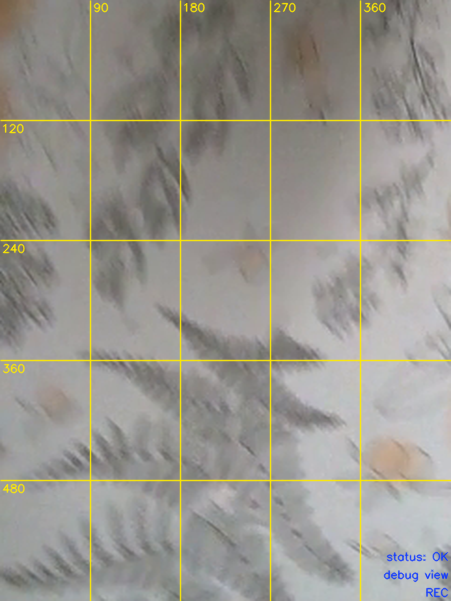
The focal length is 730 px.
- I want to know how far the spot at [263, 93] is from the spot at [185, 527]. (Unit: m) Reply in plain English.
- The spot at [263, 93] and the spot at [185, 527] sit about 0.130 meters from each other.
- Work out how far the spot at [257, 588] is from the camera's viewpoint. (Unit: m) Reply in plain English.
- Relative to the camera, the spot at [257, 588] sits at a depth of 0.228 meters.
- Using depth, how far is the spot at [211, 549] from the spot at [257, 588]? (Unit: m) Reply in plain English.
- From the spot at [211, 549] to the spot at [257, 588] it is 0.018 meters.
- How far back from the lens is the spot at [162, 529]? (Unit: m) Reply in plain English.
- The spot at [162, 529] has a depth from the camera of 0.230 meters.
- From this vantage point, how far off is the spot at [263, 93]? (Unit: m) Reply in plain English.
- The depth of the spot at [263, 93] is 0.207 meters.
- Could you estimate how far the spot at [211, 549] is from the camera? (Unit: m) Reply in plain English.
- The camera depth at the spot at [211, 549] is 0.229 meters.
